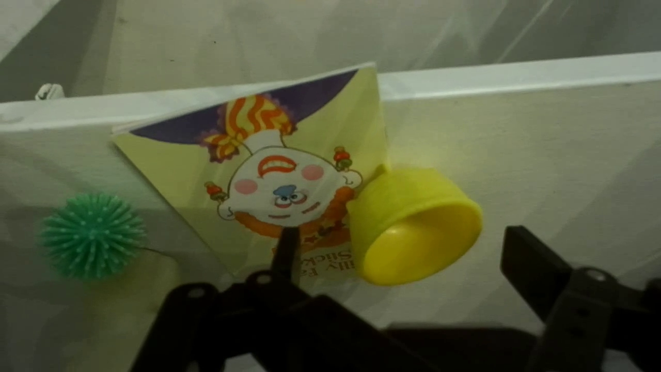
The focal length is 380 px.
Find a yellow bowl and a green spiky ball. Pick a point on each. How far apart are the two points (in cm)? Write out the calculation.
Yellow bowl: at (405, 211), depth ≈ 14.7 cm
Green spiky ball: at (93, 234), depth ≈ 15.7 cm
Offset across the image ≈ 12.7 cm
Depth offset = 15.7 − 14.7 = 1.0 cm
Distance = √(offset across the image² + depth offset²) = √(12.7² + 1.0²) = 12.7 cm
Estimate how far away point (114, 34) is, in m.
0.400
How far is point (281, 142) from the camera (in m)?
0.157
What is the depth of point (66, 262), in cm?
15.7
